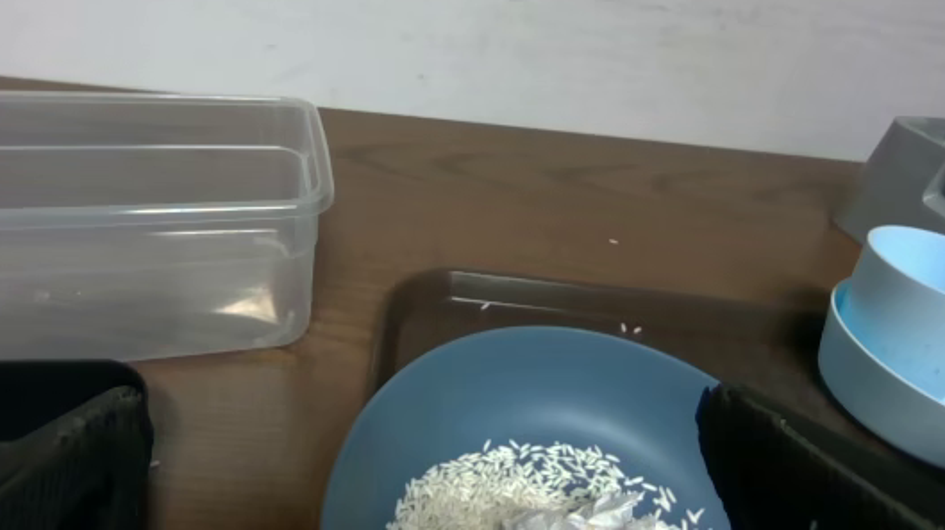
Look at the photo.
If only the left half of the picture were kept, would the part of the tub at 84,218 be cropped out?
=> no
Suppose the cup at 924,334 gets flicked horizontally so it crosses the whole picture before leaving. Does it go right or left?
=> left
Which side of the frame should the arm head for if it wants to avoid the cup at 924,334: left or right?
=> left
